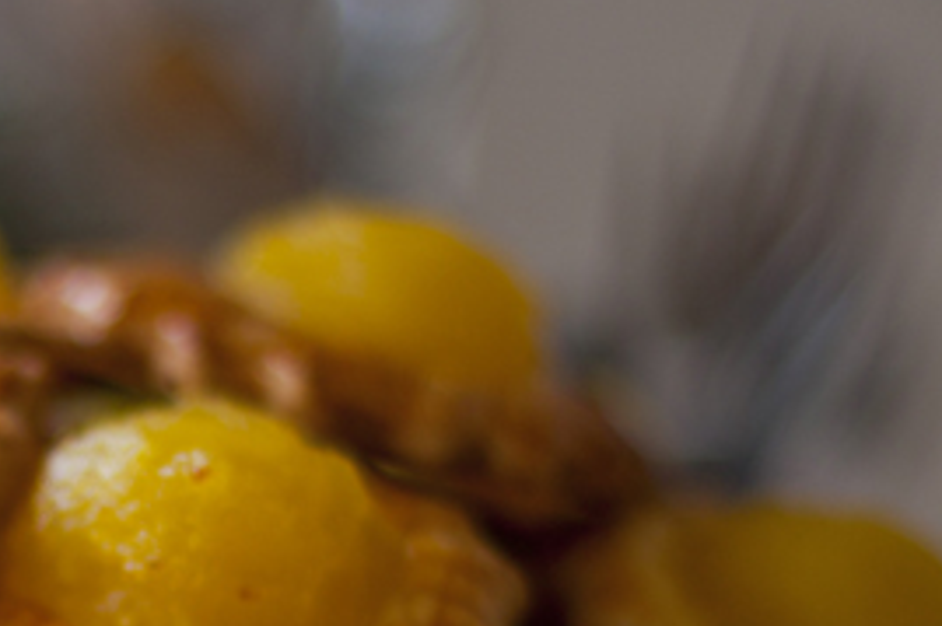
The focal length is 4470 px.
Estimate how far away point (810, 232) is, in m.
0.91
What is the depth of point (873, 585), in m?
0.57
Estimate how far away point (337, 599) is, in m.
0.53
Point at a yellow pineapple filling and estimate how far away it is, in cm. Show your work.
Position in the image: (204, 540)
Endpoints: (19, 519), (400, 564)
Size in the image = sqrt((400 - 19)^2 + (564 - 519)^2) = 384 px
Actual size: about 4.6 cm
Depth = focal length * actual size / size in the image = 4470 * 4.6 / 384 = 53.5 cm
